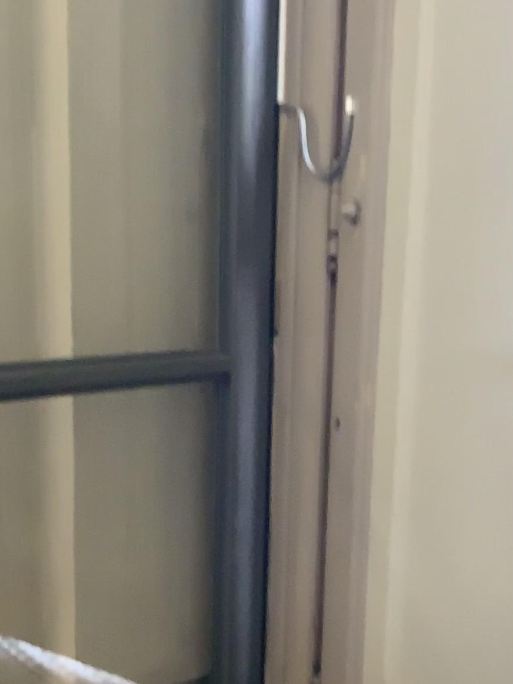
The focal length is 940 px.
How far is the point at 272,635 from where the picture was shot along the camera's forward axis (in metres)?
2.52

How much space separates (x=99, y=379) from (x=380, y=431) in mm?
636

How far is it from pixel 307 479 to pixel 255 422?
20 centimetres

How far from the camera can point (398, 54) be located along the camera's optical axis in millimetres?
1948

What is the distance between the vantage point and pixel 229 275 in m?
2.36

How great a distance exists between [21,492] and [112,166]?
0.87 meters

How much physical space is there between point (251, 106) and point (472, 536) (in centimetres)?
114

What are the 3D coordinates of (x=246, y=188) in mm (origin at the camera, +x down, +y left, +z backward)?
(-369, 23, -2299)

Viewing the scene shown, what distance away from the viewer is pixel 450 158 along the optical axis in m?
1.80

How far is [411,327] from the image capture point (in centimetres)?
195

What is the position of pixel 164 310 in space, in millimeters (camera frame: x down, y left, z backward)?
(-81, 238, -2464)

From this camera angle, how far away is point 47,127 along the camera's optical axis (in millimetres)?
2356

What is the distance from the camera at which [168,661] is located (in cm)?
260

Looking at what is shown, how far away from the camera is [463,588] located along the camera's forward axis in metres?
1.78

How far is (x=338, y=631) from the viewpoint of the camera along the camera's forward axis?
2.27 metres

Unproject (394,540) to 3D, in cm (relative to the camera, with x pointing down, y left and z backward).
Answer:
(43, -30, -202)
